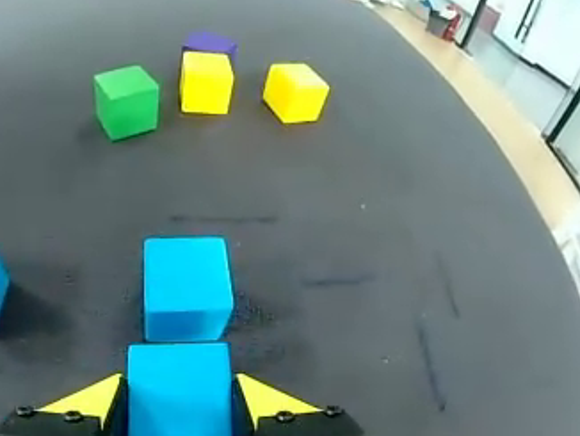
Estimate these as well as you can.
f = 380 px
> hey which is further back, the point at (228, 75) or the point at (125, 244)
point at (228, 75)
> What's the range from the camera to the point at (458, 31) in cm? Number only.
375.0
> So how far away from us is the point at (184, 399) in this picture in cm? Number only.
9.1
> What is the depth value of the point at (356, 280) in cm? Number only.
18.2
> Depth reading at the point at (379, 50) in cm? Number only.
41.2
